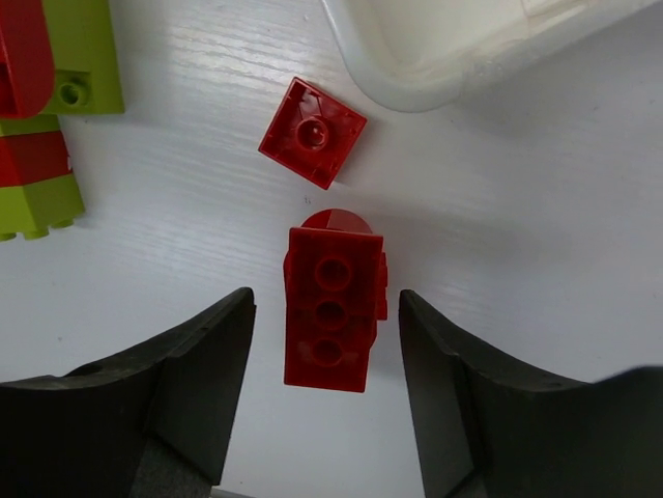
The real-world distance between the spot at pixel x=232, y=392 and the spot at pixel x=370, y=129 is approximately 0.117 m.
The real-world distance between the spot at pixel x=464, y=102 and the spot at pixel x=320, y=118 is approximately 0.062 m.
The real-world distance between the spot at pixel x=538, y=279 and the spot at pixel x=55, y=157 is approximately 0.228 m.
